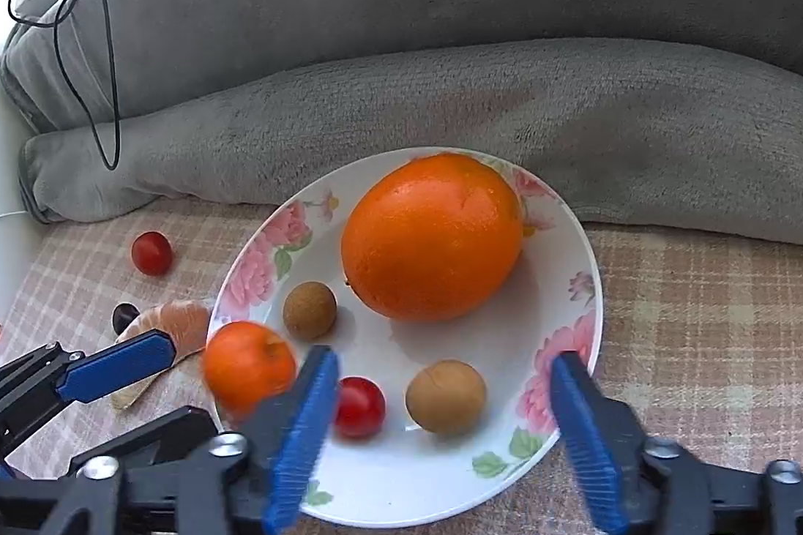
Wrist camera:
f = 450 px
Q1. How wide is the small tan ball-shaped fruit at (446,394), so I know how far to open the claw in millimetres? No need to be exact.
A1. 29 millimeters

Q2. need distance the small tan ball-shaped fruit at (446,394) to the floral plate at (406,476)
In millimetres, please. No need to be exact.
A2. I get 36 millimeters.

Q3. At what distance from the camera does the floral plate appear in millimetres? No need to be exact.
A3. Maybe 150 millimeters.

